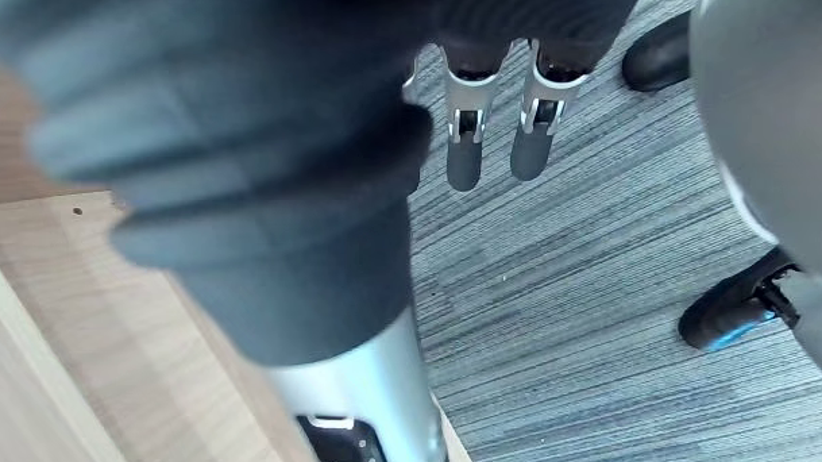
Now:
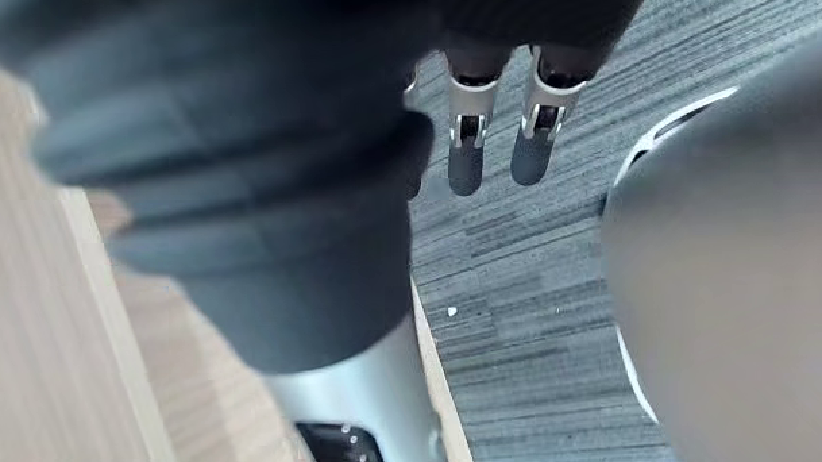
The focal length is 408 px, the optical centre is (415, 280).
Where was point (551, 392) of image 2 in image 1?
[511, 353]
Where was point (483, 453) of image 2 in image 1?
[462, 420]
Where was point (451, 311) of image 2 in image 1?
hidden
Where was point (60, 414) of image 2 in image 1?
out of view
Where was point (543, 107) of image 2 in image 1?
on the gripper
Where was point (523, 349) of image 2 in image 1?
[479, 318]
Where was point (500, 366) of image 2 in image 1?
[461, 338]
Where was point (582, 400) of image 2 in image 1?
[540, 355]
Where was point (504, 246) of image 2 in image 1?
[443, 225]
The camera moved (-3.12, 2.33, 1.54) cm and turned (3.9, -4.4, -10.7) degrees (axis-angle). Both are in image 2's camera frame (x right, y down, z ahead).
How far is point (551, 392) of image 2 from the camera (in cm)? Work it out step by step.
Match in image 1: (511, 353)
Lens distortion: small
With the camera's turn undone = (511, 353) rotated by (-3.9, 4.4, 10.7) degrees = (528, 404)
Parallax in x = 528 − 551 = -23 px
Pixels from centre = 528 − 415 = 113 px
Depth = (focal length × move right − pixels from centre × move ahead) / parallax = (408 × (-3.12) − 113 × 1.54) / (-23) = (-1272.96 − 174.02) / (-23) = -1446.98 / (-23) = 62.9 cm
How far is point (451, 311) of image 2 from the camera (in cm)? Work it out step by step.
Match in image 1: hidden, so can't triangulate
Estimated depth ≈ 69.3 cm
